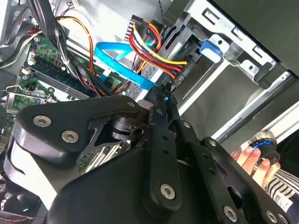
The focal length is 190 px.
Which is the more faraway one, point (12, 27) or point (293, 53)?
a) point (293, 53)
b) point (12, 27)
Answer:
b)
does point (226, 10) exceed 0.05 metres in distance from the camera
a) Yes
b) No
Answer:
a)
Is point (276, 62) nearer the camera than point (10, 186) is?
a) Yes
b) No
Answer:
a)
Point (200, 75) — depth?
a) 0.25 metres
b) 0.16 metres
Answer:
b)
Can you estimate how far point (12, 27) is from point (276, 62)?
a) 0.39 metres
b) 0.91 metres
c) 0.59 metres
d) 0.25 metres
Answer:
d)
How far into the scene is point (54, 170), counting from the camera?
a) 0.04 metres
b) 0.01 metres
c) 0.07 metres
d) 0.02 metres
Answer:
c)
